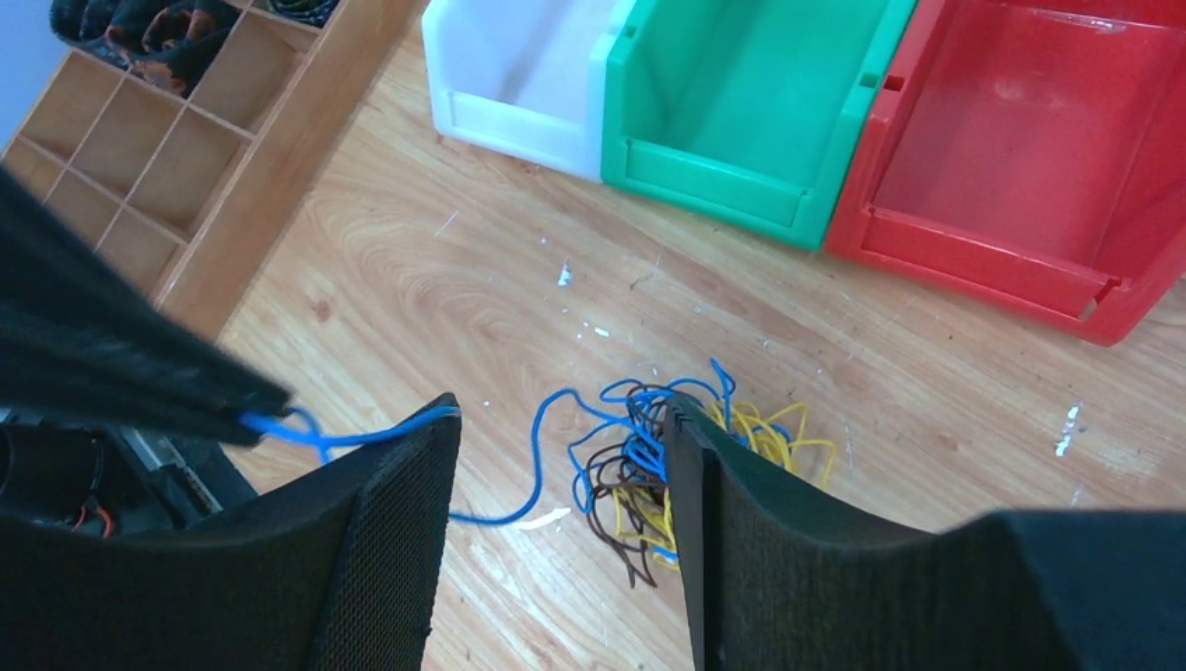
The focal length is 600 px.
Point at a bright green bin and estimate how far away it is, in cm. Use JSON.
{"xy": [743, 77], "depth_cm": 34.8}
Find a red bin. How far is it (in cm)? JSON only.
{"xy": [1014, 195], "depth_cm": 28.8}
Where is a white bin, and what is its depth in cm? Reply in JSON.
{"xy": [516, 52], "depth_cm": 39.7}
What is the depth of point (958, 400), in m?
0.275
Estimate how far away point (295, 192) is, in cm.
43.1
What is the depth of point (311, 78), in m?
0.405
